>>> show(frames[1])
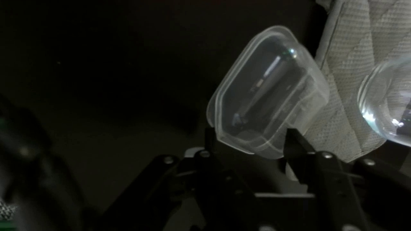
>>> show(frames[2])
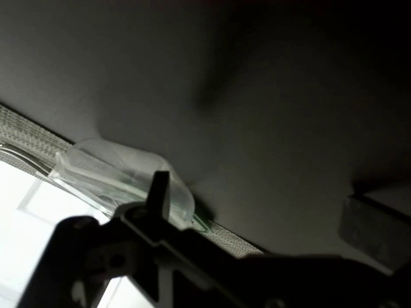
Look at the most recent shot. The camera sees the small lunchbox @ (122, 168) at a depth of 20.9 cm.
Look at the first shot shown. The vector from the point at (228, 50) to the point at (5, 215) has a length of 16.3 cm.
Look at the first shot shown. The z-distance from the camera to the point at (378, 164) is 11.5 cm.
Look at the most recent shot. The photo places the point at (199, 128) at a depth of 14.3 cm.
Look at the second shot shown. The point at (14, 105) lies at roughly 21.7 cm from the camera.
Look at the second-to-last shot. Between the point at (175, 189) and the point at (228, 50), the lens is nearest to the point at (175, 189).
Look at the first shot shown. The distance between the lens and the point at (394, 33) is 22.9 cm.
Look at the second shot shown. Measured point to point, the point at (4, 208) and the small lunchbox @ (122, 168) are 98.9 cm apart.
